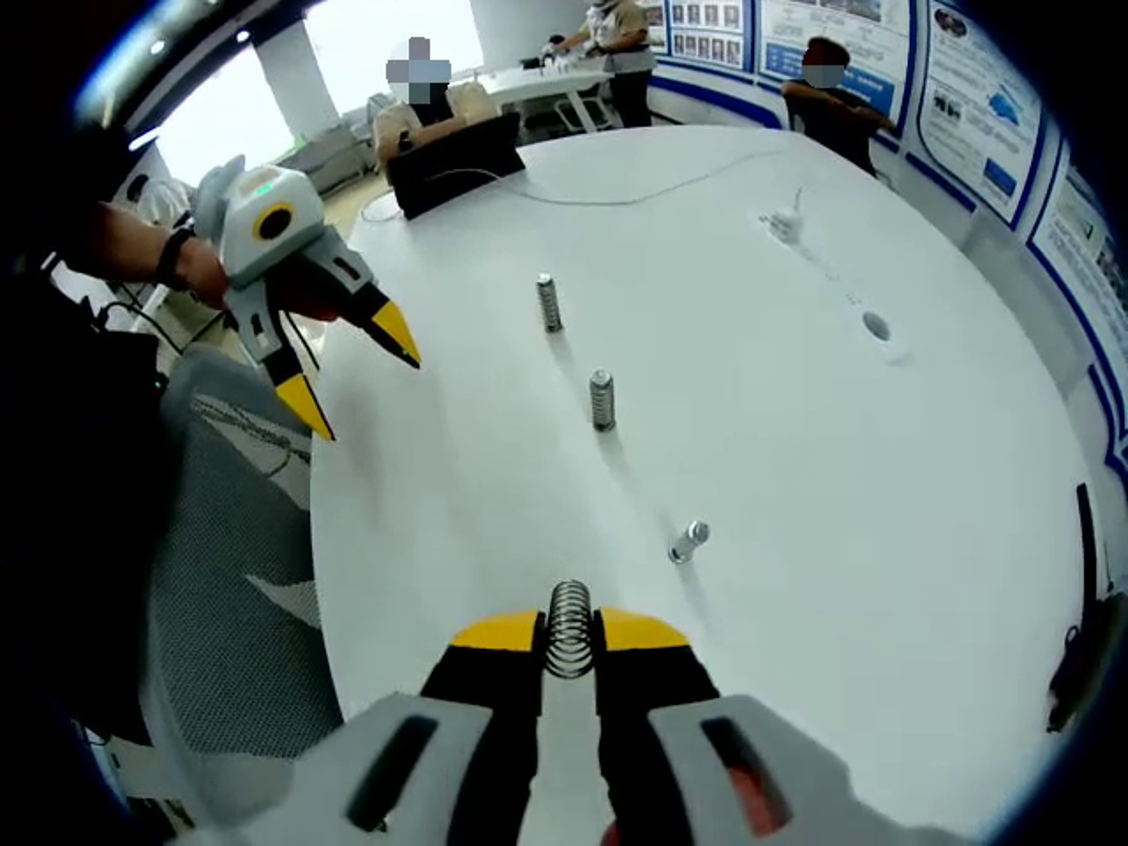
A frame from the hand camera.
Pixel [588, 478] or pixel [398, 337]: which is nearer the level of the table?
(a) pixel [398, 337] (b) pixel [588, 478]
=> (b) pixel [588, 478]
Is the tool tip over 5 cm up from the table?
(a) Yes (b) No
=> (a) Yes
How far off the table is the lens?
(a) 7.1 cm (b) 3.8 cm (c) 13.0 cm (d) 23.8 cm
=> (d) 23.8 cm
